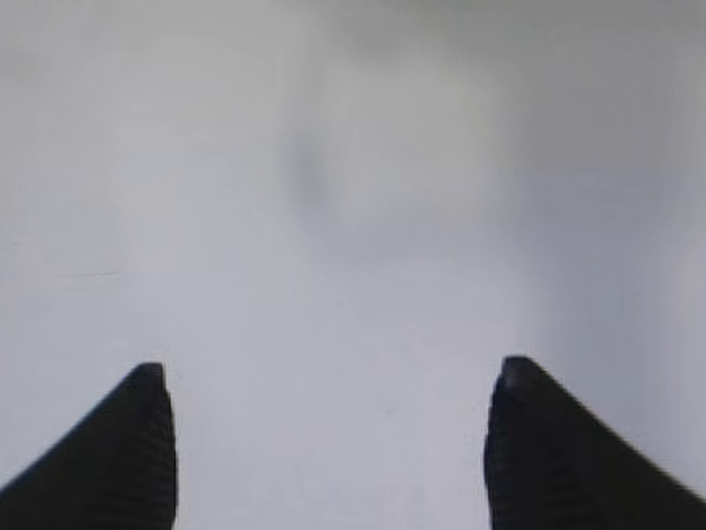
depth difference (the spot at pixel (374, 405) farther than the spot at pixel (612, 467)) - 27 centimetres
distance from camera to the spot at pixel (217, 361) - 37 centimetres
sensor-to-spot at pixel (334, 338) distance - 36 centimetres
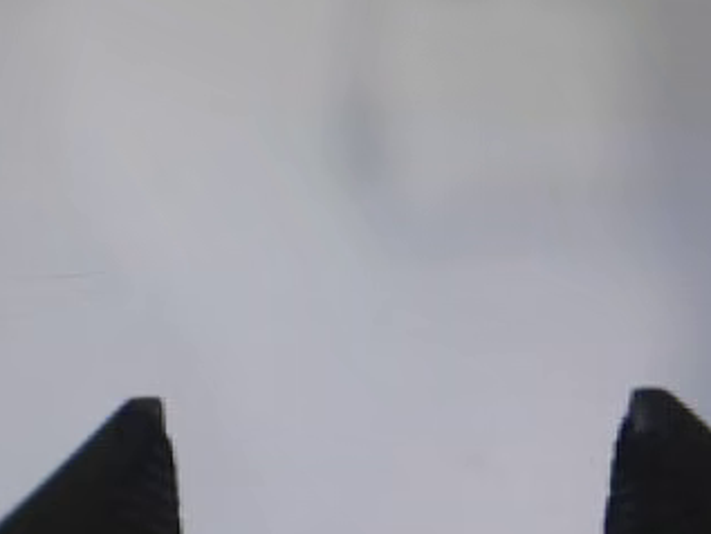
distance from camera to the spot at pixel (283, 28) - 36 centimetres
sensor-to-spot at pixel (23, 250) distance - 38 centimetres
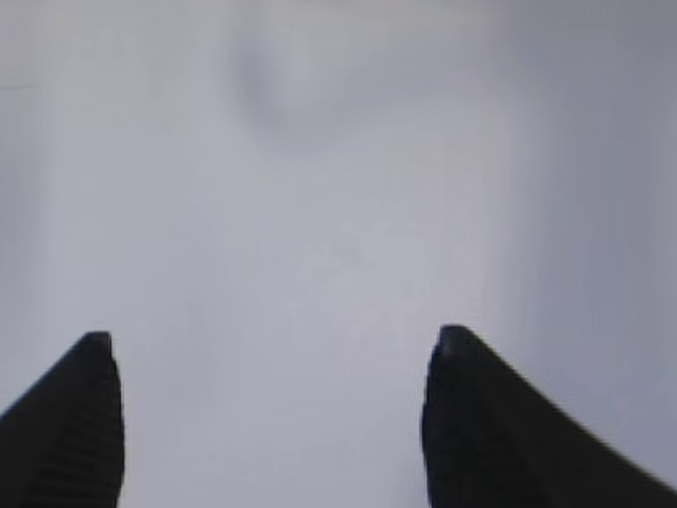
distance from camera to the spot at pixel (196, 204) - 30 centimetres
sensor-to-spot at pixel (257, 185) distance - 30 centimetres
